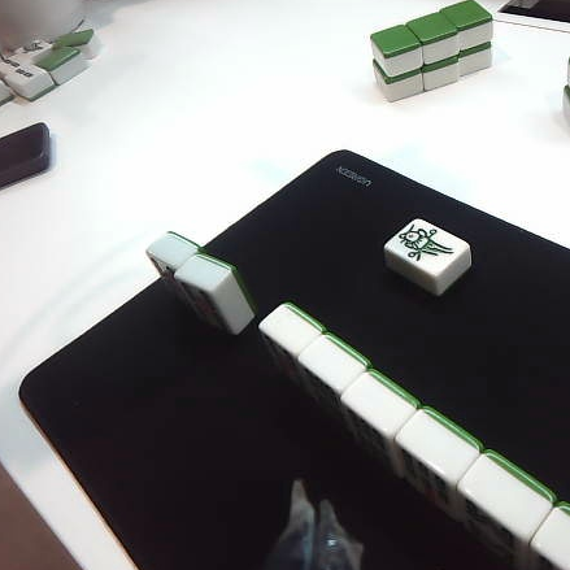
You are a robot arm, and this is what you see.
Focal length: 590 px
How far would the fingers have to move in a straight line to touch the hand cards at x=447, y=460?
[a] 24.1 centimeters
[b] 15.2 centimeters
b
Work out how far the mahjong tile at x=430, y=252 is from the camera's viewpoint.
[a] 34.9 centimeters
[b] 21.3 centimeters
[c] 57.2 centimeters
a
How far must I translate sideways so my jaws align with the mahjong tile at x=430, y=252?
[a] 4.0 centimeters left
[b] 4.0 centimeters right
b
